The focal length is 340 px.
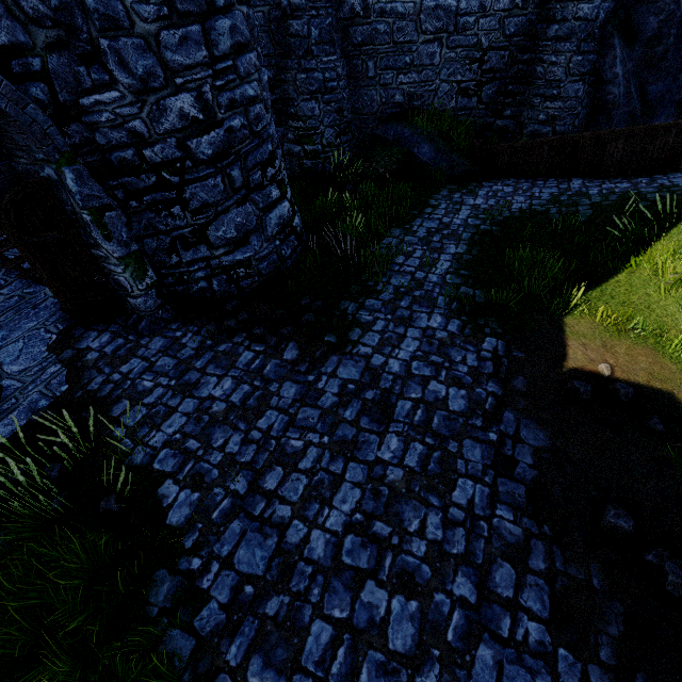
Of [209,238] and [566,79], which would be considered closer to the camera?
[209,238]

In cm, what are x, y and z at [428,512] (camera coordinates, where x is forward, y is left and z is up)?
(393, -101, -197)

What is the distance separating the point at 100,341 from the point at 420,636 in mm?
6615

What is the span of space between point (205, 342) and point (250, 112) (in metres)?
4.24

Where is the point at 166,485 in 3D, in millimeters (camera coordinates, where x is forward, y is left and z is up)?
(4391, 2243, -1859)

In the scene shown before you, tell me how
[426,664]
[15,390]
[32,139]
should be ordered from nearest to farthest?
[426,664], [32,139], [15,390]

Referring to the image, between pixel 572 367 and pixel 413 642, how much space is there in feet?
14.8

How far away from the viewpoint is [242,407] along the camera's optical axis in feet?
17.0

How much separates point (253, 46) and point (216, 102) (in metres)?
1.37

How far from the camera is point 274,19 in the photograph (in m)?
9.46

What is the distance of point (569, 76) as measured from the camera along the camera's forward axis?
10859 millimetres

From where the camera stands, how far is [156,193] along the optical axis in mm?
5691

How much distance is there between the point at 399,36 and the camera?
35.3 feet

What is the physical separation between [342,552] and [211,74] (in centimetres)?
691

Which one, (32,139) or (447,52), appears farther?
(447,52)

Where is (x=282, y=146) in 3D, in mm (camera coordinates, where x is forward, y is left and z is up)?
(11492, 1957, 6554)

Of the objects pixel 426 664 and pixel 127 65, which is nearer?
pixel 426 664

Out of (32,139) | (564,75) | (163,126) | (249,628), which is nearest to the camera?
(249,628)

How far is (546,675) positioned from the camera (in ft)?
9.76

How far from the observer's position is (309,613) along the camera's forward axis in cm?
334

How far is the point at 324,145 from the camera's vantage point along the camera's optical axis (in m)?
11.1

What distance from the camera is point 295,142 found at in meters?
11.2

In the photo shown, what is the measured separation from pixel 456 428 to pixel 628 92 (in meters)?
13.3
